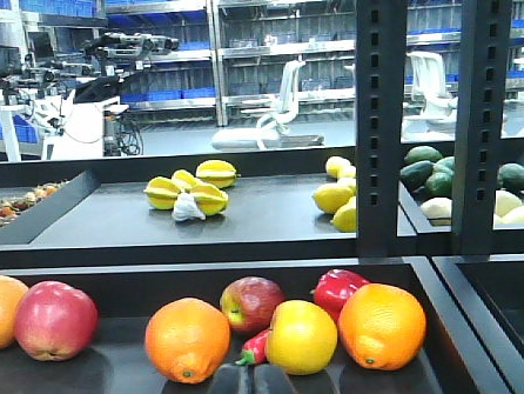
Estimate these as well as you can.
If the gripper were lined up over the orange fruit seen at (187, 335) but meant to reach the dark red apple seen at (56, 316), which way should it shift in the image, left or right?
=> Left.
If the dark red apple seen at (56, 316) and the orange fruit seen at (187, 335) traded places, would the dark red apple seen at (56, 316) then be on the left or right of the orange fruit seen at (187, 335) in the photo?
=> Right.
